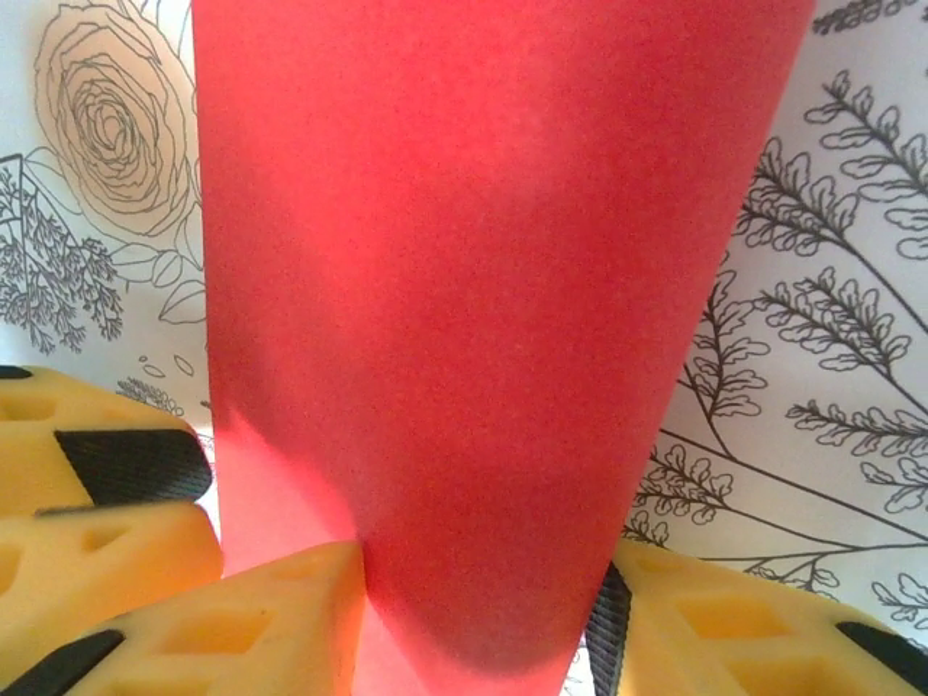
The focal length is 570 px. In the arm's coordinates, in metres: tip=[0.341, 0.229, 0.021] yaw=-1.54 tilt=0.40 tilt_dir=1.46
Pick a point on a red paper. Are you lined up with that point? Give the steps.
Red paper: at (471, 202)
Where the gripper would land: (475, 563)
Gap right in the picture ≈ 0.003 m
Gap up in the picture ≈ 0.059 m
Picture right, in the arm's axes = (cos(yaw), sin(yaw)) = (cos(-1.54), sin(-1.54)) = (0.031, -1.000)
Picture up, in the arm's axes = (-sin(yaw), cos(yaw)) = (1.000, 0.031)
Move = gap right × picture right + gap up × picture up = 0.003 × (0.031, -1.000) + 0.059 × (1.000, 0.031) = (0.059, -0.001) m
Target = tip + move = (0.341, 0.229) + (0.059, -0.001) = (0.400, 0.228) m
Length of the move = √(0.059² + (-0.001)²) = 0.059 m
Lined up (within 0.02 m)? 0.059 ≥ 0.02, so no
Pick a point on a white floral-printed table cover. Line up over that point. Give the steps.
White floral-printed table cover: at (788, 471)
Where the gripper would land: (475, 563)
Gap right in the picture ≈ 0.043 m
Gap up in the picture ≈ 0.022 m
Picture right, in the arm's axes = (cos(yaw), sin(yaw)) = (cos(-1.54), sin(-1.54)) = (0.031, -1.000)
Picture up, in the arm's axes = (-sin(yaw), cos(yaw)) = (1.000, 0.031)
Move = gap right × picture right + gap up × picture up = 0.043 × (0.031, -1.000) + 0.022 × (1.000, 0.031) = (0.023, -0.042) m
Target = tip + move = (0.341, 0.229) + (0.023, -0.042) = (0.364, 0.187) m
Length of the move = √(0.023² + (-0.042)²) = 0.048 m
Already lined up (within 0.02 m)? 0.048 ≥ 0.02, so no
